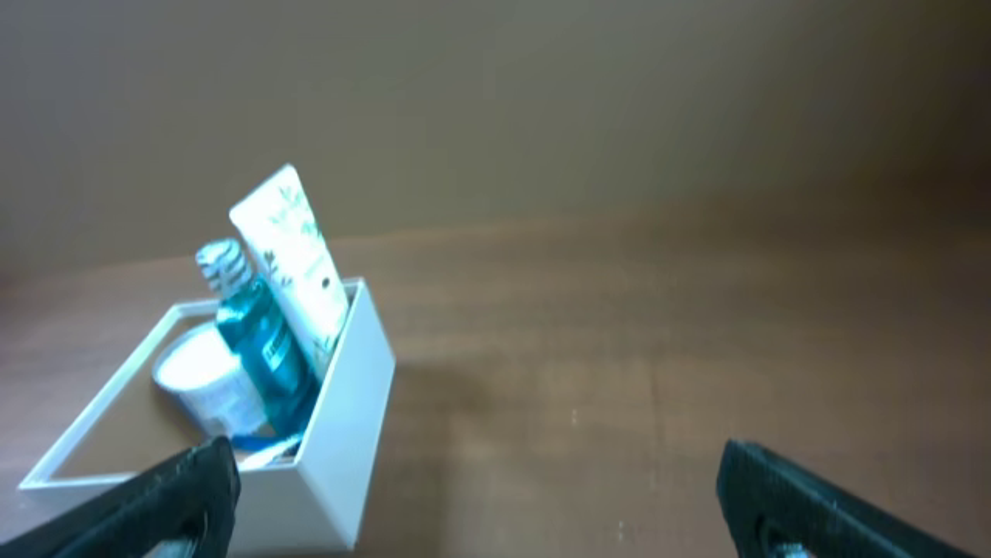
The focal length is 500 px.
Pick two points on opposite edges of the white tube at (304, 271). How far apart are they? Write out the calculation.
True span ≈ 5.2 cm
Opposite edges: (271, 290), (330, 258)
Span in pixels = sqrt((330 - 271)^2 + (290 - 258)^2) = 67 px
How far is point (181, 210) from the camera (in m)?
0.727
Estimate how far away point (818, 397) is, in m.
0.382
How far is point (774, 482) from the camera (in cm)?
8.0
